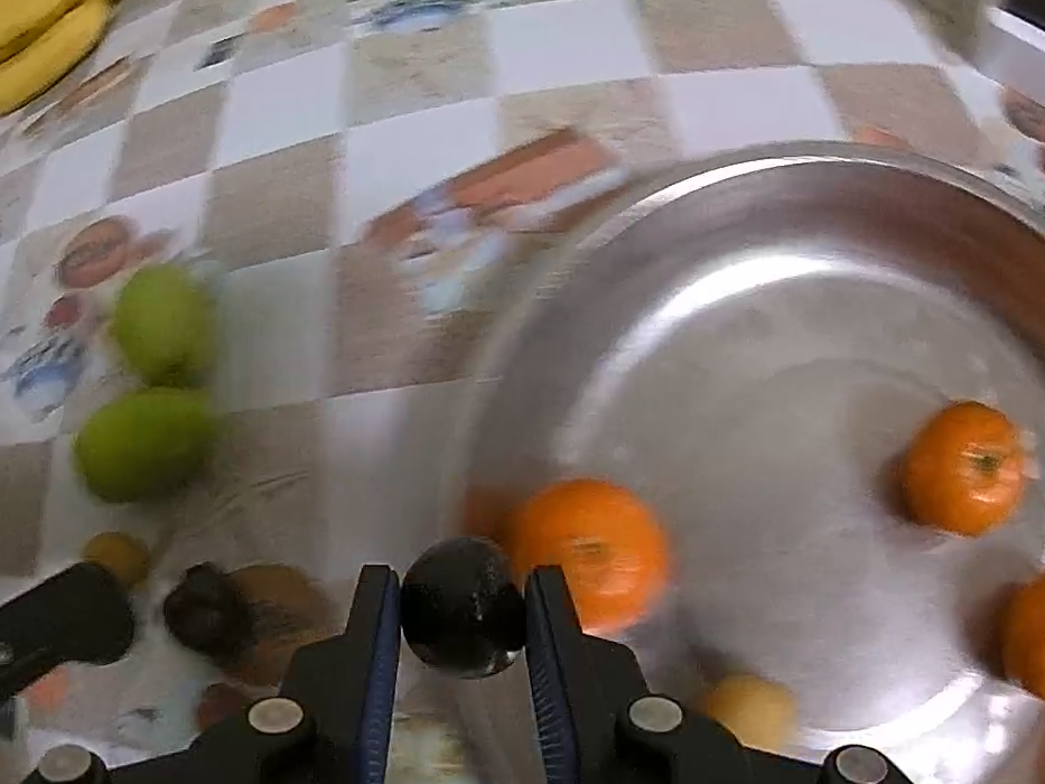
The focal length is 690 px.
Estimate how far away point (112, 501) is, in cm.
21.8
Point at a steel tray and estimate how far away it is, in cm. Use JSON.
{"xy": [794, 269], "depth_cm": 19.8}
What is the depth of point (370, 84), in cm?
28.3
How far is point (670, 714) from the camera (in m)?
0.077
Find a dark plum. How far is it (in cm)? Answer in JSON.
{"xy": [464, 624], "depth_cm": 11.8}
